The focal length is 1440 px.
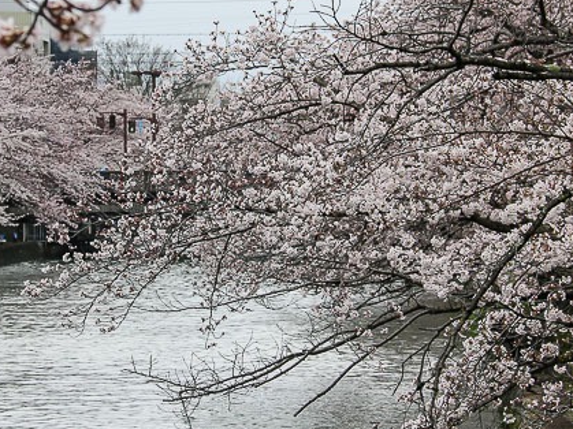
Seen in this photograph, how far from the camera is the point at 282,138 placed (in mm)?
13918

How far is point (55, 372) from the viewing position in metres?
22.0

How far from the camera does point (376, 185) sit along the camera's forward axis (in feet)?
34.0

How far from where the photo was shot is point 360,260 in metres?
11.1

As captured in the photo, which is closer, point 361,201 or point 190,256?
point 361,201

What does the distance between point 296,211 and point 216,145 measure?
7.67 feet

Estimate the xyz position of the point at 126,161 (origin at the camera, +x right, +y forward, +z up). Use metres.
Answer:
(-1.72, 15.42, 0.57)

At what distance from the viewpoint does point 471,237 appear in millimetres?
10996

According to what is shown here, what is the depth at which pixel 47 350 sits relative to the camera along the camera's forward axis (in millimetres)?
24928

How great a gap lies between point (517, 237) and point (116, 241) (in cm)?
528

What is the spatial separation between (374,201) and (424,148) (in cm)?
161

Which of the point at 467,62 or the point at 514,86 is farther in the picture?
the point at 514,86

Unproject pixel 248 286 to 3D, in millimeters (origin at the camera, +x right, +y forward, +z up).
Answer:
(-328, 12316, -614)

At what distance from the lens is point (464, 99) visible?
352 inches

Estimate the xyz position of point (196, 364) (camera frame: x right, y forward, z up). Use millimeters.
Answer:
(-1362, 21718, -2259)

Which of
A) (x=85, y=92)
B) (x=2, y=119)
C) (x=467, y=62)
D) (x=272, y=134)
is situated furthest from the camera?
(x=85, y=92)

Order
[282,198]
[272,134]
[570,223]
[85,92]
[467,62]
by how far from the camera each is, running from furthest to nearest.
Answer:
[85,92], [272,134], [282,198], [570,223], [467,62]

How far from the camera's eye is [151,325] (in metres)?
29.4

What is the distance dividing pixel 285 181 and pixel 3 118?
125ft

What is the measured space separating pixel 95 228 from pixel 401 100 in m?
44.5

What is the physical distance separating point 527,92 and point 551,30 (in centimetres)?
208

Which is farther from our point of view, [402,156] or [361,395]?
[361,395]

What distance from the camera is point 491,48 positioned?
788cm
